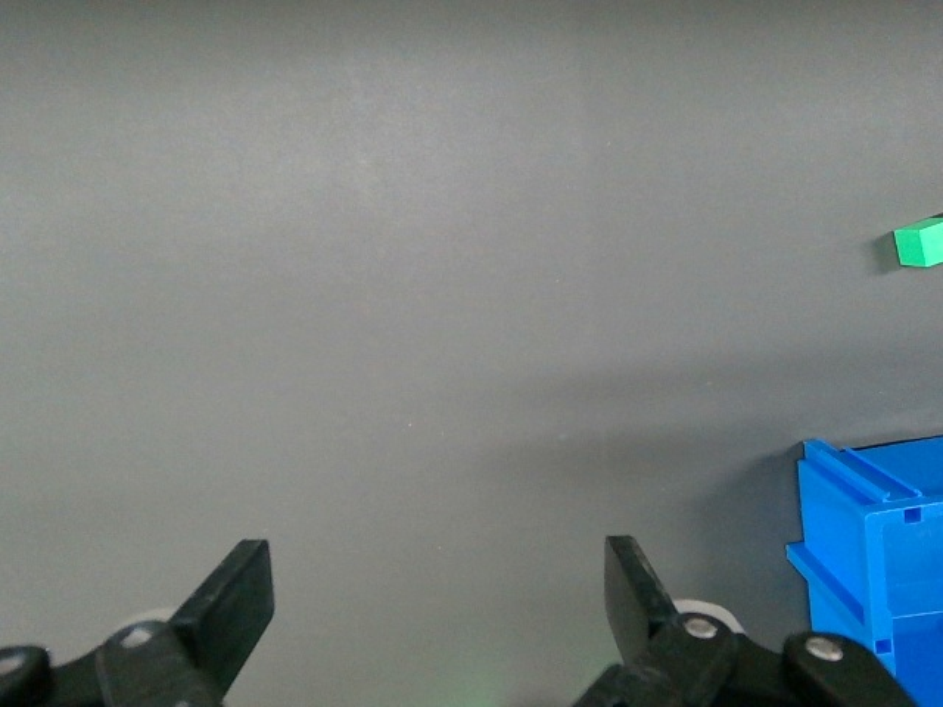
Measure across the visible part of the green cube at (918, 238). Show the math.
Real span ≈ 4.1 cm
Endpoints: (918, 221), (918, 265)
Span in the image = 265 - 221 = 44 px
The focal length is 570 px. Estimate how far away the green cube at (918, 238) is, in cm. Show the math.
Depth = focal length · real span / span in the image = 570 · 4.1 / 44 = 53.1 cm
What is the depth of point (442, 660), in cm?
65.3
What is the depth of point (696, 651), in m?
0.098
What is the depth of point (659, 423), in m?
0.587
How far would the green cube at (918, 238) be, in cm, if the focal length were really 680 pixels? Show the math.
Depth = focal length · real span / span in the image = 680 · 4.1 / 44 = 63.4 cm
